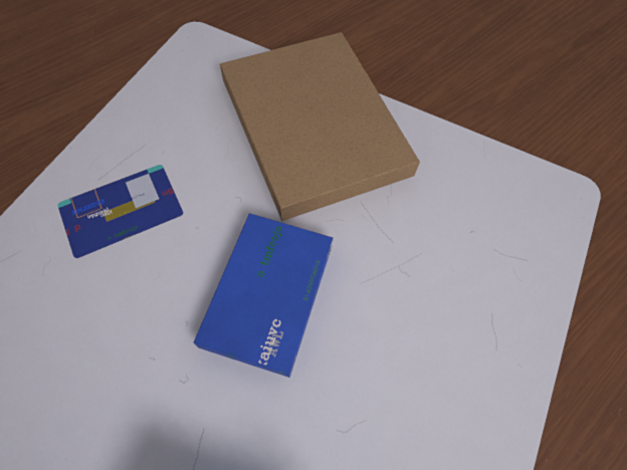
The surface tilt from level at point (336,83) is 0 degrees.
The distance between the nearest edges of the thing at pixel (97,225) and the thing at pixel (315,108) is 0.070m.
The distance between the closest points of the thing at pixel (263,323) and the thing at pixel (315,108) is 0.009m.
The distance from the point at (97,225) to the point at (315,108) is 0.198m.
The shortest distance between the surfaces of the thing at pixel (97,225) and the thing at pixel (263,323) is 0.055m.
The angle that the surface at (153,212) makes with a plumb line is 90 degrees.
